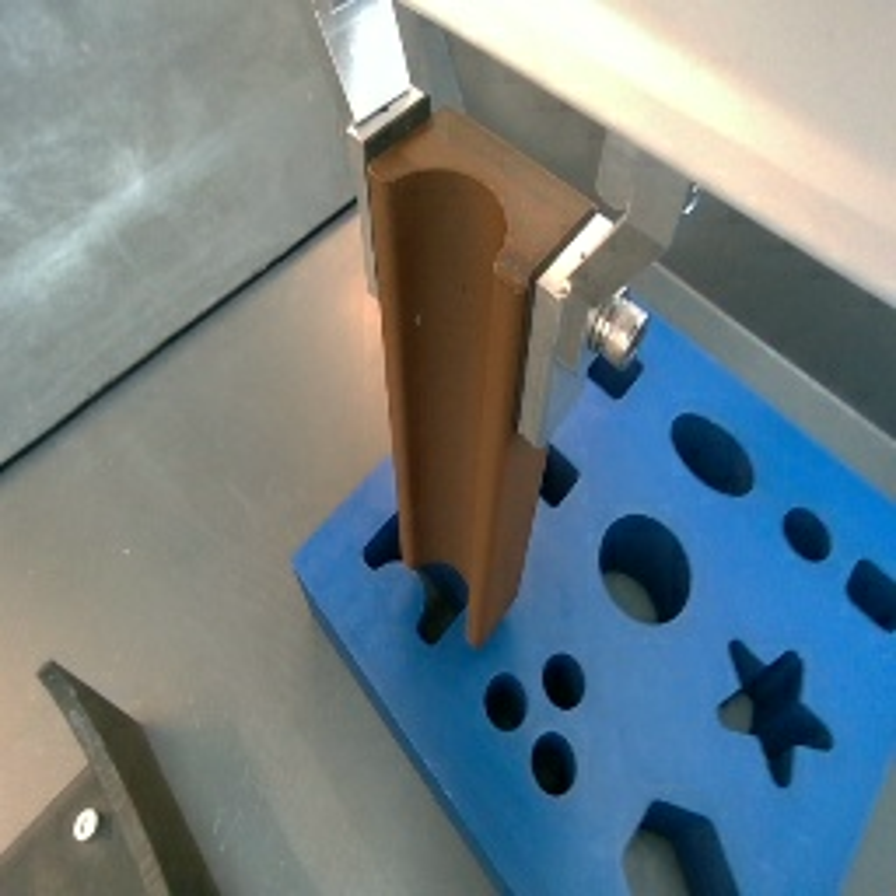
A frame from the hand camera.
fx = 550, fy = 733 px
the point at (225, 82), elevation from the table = 0.073m
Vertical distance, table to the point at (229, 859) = 0.000m
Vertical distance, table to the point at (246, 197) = 0.030m
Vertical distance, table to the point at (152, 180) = 0.055m
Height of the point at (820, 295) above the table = 0.037m
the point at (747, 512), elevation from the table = 0.049m
